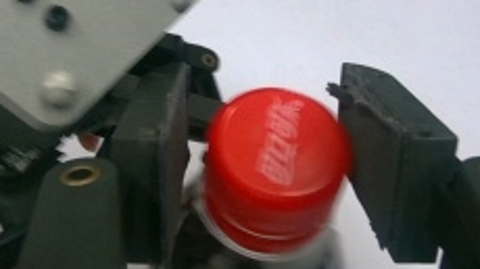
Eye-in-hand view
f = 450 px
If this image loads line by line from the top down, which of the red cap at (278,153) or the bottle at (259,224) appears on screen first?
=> The red cap.
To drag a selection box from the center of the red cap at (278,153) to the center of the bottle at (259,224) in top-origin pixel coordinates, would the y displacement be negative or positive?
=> Positive.
